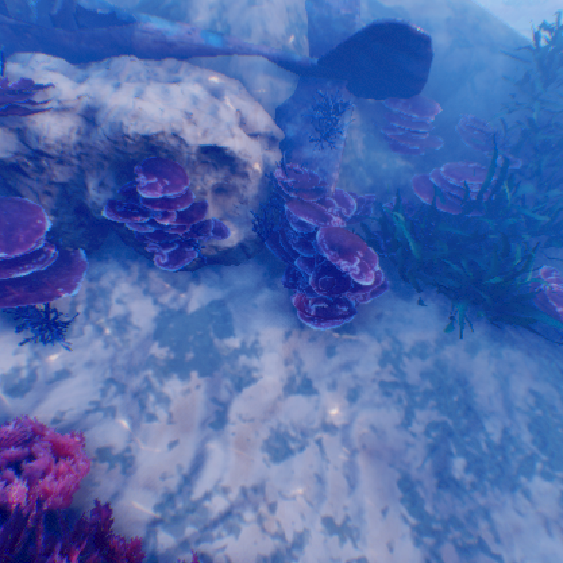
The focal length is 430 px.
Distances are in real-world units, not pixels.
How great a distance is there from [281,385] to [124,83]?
4.74 meters

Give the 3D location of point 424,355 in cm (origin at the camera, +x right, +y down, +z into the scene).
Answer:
(207, 106, 616)

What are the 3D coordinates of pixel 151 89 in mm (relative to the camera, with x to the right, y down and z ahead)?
(-1812, -2711, 6124)

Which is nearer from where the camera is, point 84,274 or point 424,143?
point 84,274

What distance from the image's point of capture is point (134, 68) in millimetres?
6318

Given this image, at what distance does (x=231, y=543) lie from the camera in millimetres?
4306

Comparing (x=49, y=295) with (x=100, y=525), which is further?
(x=49, y=295)

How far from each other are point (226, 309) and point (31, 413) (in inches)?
105

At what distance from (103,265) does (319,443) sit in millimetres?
3984

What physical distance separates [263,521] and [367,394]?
214 cm

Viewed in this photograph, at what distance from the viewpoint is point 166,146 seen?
5.83m

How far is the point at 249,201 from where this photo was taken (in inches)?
268

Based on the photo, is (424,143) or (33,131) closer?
(33,131)

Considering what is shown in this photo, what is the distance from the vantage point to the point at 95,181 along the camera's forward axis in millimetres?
5860

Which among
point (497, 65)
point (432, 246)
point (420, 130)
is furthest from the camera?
point (497, 65)

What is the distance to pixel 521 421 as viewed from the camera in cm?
557

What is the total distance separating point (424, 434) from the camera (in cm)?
560

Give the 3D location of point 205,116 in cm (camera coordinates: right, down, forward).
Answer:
(-107, -238, 622)

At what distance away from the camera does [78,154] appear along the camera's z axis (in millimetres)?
5764

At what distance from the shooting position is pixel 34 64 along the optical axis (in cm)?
682

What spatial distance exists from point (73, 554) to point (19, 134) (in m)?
4.78

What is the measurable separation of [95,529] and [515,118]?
9.64 meters

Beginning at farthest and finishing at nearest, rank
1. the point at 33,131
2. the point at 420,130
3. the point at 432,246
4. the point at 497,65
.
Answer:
the point at 497,65, the point at 420,130, the point at 432,246, the point at 33,131
